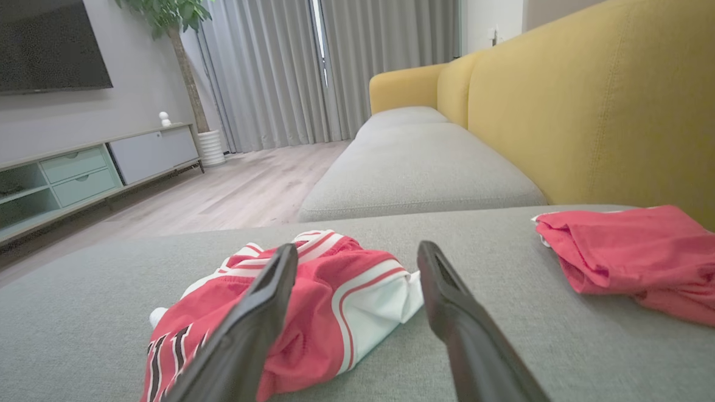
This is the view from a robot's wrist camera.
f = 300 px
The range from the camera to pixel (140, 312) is 303 millimeters.
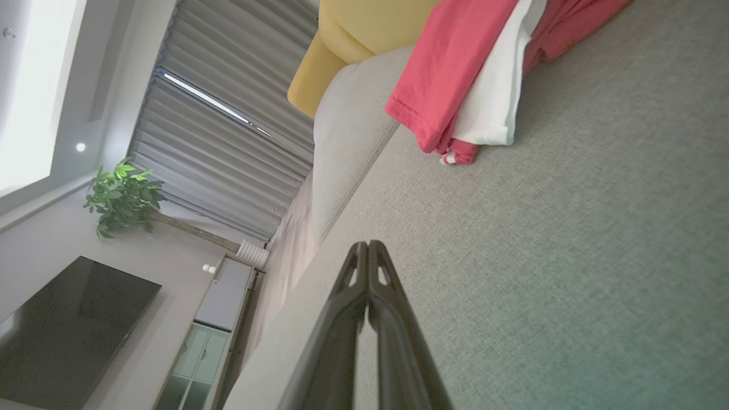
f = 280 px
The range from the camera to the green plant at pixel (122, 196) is 2679 millimeters.
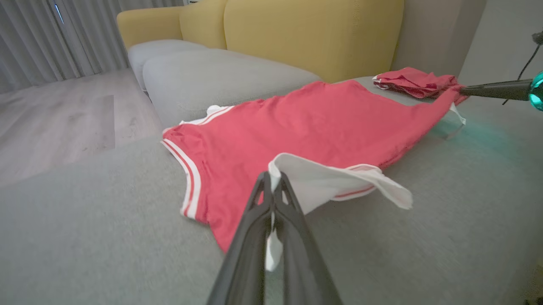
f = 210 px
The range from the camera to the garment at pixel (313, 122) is 345 millimeters.
